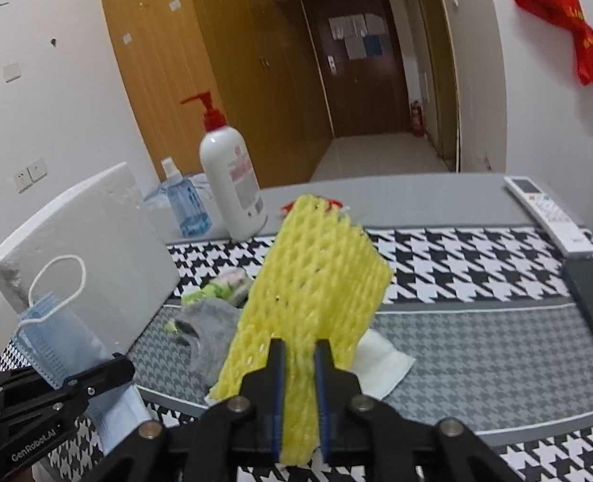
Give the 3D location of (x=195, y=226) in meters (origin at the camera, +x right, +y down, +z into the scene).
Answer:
(-0.158, -0.025, 0.438)

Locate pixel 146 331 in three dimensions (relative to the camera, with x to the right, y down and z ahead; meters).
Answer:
(-0.165, 0.095, 0.277)

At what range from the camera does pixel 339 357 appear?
12.2 centimetres

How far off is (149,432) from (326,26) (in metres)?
3.959

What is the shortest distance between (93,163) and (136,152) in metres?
0.320

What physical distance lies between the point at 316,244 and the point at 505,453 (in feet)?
0.555

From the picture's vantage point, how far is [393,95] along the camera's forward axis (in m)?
3.203

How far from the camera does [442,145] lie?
240.3 cm

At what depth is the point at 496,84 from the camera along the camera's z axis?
2.962 feet

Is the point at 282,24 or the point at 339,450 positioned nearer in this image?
the point at 339,450

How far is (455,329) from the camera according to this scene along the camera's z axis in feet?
0.633

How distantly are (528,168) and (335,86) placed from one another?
115.95 inches

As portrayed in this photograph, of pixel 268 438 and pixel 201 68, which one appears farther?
pixel 201 68

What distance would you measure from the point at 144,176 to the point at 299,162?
4.167 feet

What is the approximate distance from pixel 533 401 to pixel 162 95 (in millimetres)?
1741

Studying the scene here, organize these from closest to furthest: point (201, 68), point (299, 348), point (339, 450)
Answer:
1. point (339, 450)
2. point (299, 348)
3. point (201, 68)

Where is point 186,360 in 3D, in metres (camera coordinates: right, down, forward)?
(-0.100, 0.105, 0.231)

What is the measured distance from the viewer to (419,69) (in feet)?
8.914

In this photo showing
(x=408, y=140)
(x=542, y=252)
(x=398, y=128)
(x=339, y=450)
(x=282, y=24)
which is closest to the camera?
(x=339, y=450)

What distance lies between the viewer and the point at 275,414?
2.69 inches

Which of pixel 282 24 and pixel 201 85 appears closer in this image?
pixel 201 85

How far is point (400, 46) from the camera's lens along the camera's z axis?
2.802m

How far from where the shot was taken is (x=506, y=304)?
0.195m
